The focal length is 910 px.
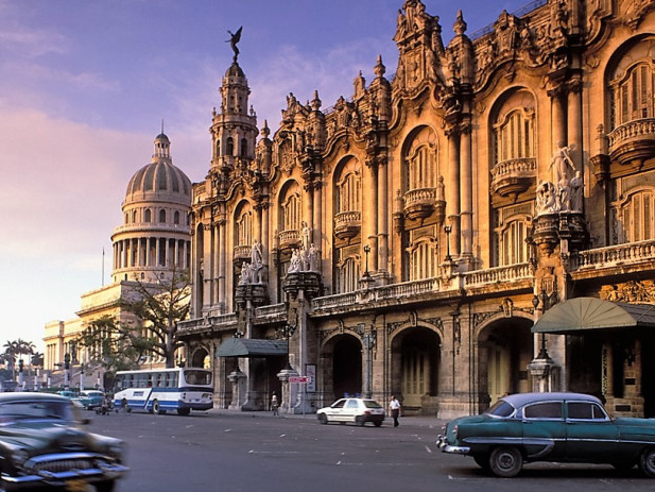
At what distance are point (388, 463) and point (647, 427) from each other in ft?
19.0

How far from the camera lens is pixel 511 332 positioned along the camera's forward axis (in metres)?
44.2

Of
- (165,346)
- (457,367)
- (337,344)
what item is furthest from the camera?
(165,346)

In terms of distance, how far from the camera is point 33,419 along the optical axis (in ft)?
53.1

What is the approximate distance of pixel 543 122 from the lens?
4128 centimetres

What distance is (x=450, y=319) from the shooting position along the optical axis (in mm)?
43485

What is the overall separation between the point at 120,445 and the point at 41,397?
94.8 inches

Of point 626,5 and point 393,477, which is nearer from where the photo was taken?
point 393,477

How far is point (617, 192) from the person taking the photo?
124ft

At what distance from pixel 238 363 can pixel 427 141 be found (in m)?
22.0

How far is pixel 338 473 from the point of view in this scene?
18.8 metres

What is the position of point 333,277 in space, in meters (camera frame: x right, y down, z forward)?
(0.39, 1.96, 56.17)

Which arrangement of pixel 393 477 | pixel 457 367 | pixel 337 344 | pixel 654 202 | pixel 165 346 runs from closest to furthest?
pixel 393 477
pixel 654 202
pixel 457 367
pixel 337 344
pixel 165 346

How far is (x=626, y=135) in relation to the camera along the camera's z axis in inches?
1442

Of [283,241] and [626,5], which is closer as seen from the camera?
[626,5]

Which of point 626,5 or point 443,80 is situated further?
point 443,80

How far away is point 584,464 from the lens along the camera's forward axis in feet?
70.1

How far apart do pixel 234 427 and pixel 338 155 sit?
74.1ft

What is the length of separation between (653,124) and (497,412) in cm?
2082

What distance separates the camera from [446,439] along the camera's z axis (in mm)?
19284

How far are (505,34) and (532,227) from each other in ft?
32.1

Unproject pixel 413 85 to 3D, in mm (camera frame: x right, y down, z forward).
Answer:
(4635, -8643, 49313)

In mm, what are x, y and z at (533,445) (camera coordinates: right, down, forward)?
(4156, 4029, 18492)
